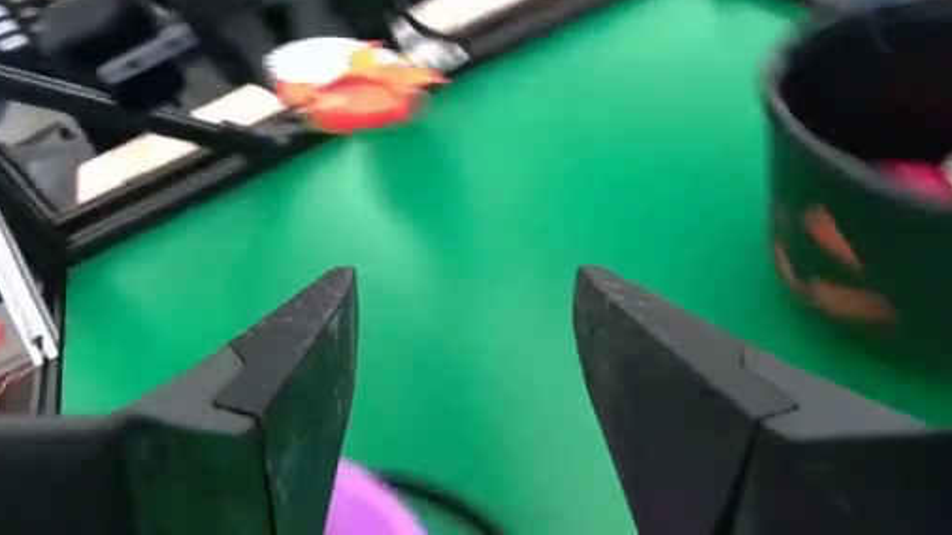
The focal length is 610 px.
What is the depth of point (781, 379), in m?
0.07
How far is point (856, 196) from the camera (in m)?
0.25
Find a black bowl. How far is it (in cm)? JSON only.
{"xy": [892, 83], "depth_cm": 34.3}
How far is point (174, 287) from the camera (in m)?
0.51
